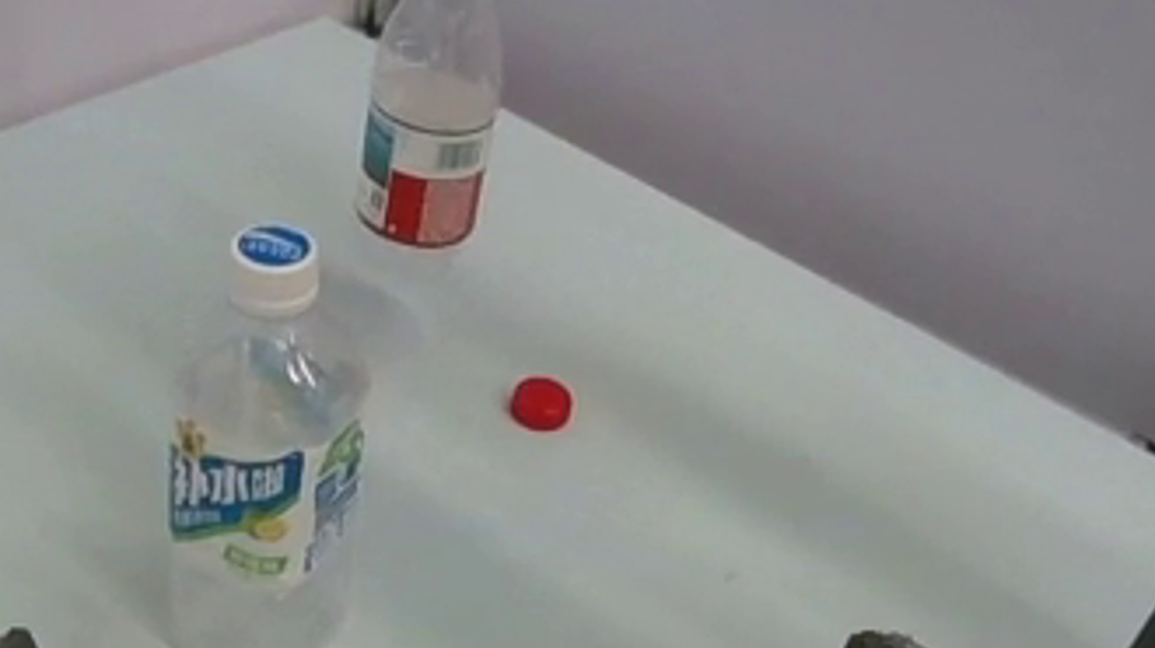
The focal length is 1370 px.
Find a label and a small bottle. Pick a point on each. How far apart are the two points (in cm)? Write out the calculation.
Label: pixel (418, 173), depth ≈ 66.6 cm
Small bottle: pixel (271, 443), depth ≈ 48.1 cm
Gap across the image ≈ 14.6 cm
Depth gap = 66.6 - 48.1 = 18.5 cm
Distance = √(gap across the image² + depth gap²) = √(14.6² + 18.5²) = 23.6 cm
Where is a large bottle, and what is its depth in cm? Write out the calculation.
Location: (439, 57)
Edges: (362, 147), (483, 166)
Size in pixels = √((483 - 362)² + (166 - 147)²) = 122 px
True size ≈ 6.0 cm
Distance = focal length · true size / size in pixels = 1370 · 6.0 / 122 = 67.4 cm
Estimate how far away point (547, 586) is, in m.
0.637
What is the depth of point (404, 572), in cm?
63.0
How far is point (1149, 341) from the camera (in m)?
0.818
